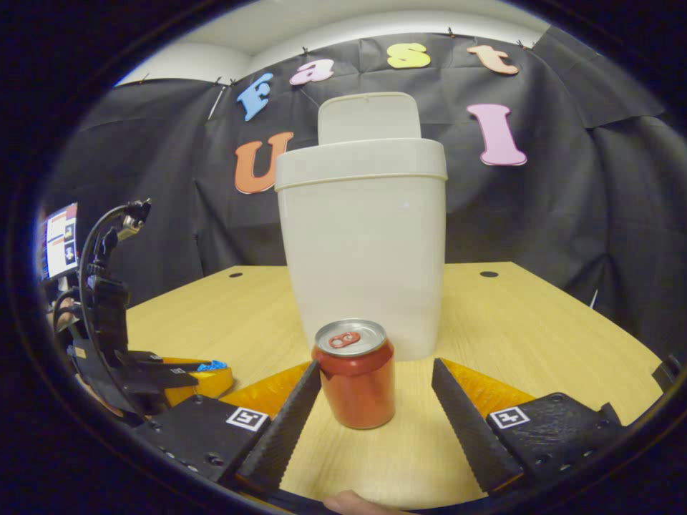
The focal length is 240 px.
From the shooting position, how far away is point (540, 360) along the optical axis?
0.196m

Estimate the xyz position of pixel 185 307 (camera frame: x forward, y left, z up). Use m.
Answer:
(0.507, 0.442, -0.145)

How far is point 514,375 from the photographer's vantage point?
193 millimetres

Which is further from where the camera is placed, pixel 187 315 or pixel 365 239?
pixel 187 315

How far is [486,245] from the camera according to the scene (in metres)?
0.667

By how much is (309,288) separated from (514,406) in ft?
0.847

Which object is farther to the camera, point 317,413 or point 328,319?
point 328,319

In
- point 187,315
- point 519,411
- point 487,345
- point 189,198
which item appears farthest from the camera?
point 189,198

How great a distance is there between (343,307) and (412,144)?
231mm

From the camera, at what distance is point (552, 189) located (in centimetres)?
50.8

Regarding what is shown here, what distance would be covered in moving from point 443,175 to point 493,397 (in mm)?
233

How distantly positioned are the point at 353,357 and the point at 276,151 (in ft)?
3.157

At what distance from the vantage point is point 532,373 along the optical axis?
7.10 inches

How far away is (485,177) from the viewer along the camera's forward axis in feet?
1.965

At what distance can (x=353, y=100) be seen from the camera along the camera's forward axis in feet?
1.185

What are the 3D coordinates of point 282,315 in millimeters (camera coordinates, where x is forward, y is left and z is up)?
(459, 132, -135)

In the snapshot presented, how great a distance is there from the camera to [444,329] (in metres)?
0.346
